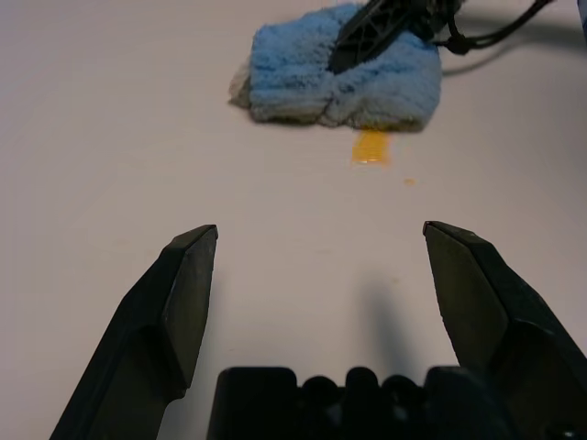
Operator: Please tell me the depth of the spot at pixel (126, 369) as seen from the camera.
Robot: The depth is 0.066 m.
Operator: Compute the depth of the spot at pixel (492, 41) in camera coordinates.
Robot: Close to 0.337 m.
Operator: What distance is there between the spot at pixel (160, 346) and the spot at pixel (126, 369)?
Robot: 0.009 m or so.
Operator: Tell me how far into the scene the spot at pixel (160, 346) sits, measured from the camera.
Robot: Roughly 0.074 m from the viewpoint.
Operator: Depth estimate for the spot at pixel (130, 310), please.
Robot: Close to 0.075 m.
Operator: How far are the spot at pixel (457, 381) and the spot at pixel (509, 275) from each other?
Robot: Best guess: 0.041 m.
